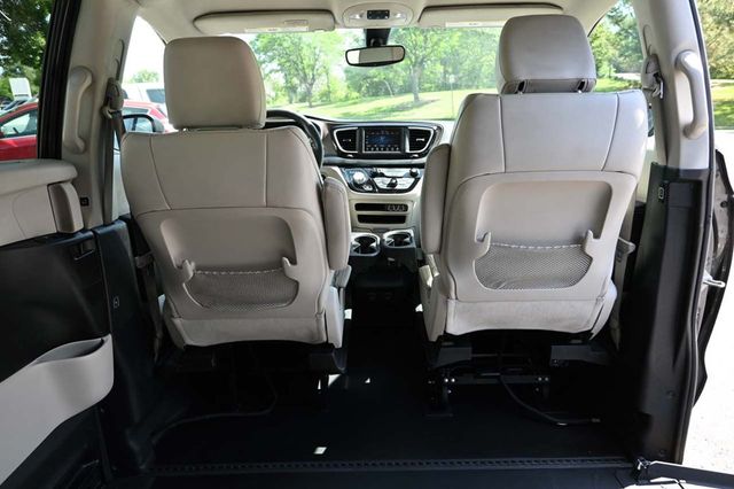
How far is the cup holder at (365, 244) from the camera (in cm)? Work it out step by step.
Endpoints: (351, 244), (380, 244)
True span: about 10.6 cm
Apparent span = 380 - 351 = 29 px
Focal length: about 490 px
Distance from the camera = focal length * true span / apparent span = 490 * 10.6 / 29 = 179.1 cm
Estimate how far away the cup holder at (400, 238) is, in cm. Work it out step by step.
Endpoints: (381, 241), (413, 238)
True span: about 12.2 cm
Apparent span = sqrt((413 - 381)^2 + (241 - 238)^2) = 32 px
Distance from the camera = focal length * true span / apparent span = 490 * 12.2 / 32 = 186.8 cm
